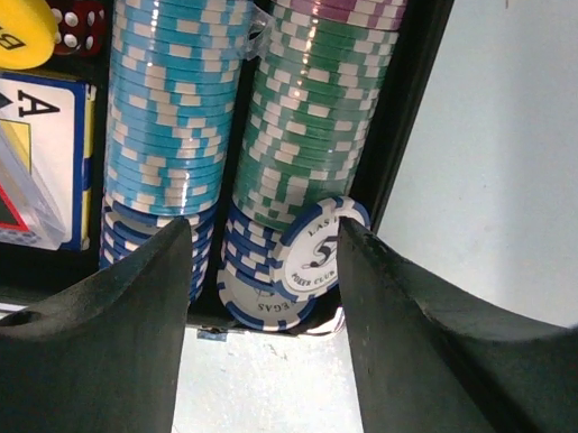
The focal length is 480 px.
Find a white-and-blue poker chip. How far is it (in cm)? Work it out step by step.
Location: (263, 310)
Opposite edges: (217, 285), (300, 322)
Size in the image = sqrt((300 - 217)**2 + (322 - 285)**2) = 91 px
Physical size ~ 3.4 cm
Distance from the camera = focal length * physical size / size in the image = 480 * 3.4 / 91 = 17.9 cm
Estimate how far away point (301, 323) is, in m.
0.182
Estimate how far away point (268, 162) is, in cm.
14.9
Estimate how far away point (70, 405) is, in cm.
5.8
